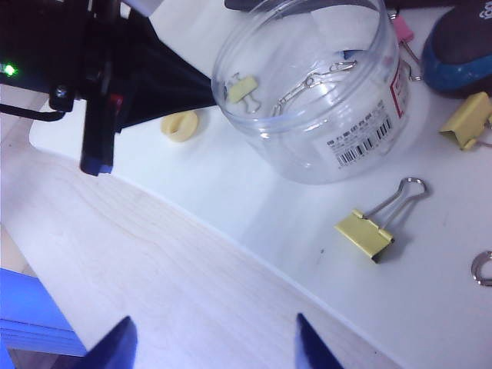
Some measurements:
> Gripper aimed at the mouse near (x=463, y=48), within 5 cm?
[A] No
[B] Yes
[A] No
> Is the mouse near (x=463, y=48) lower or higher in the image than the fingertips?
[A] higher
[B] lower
[A] higher
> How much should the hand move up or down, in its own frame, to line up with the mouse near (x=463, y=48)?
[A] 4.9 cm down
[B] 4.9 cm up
[B] 4.9 cm up
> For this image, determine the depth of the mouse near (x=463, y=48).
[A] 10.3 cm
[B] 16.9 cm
[B] 16.9 cm
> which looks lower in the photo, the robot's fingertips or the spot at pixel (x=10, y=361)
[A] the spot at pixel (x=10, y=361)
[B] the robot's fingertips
[A] the spot at pixel (x=10, y=361)
